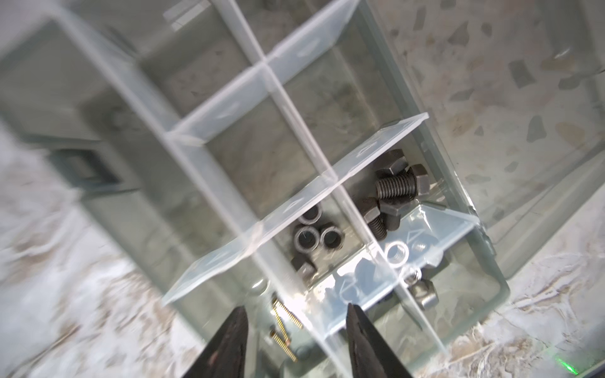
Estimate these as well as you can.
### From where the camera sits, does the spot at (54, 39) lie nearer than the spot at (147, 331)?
yes

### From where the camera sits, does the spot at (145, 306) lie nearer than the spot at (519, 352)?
yes

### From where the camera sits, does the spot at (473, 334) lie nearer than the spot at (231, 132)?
no

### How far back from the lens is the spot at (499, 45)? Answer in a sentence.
It's 0.18 m away.

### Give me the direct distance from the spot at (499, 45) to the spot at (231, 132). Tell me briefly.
About 0.23 m, straight-line.

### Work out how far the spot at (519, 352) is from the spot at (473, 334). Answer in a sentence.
They're about 0.07 m apart.

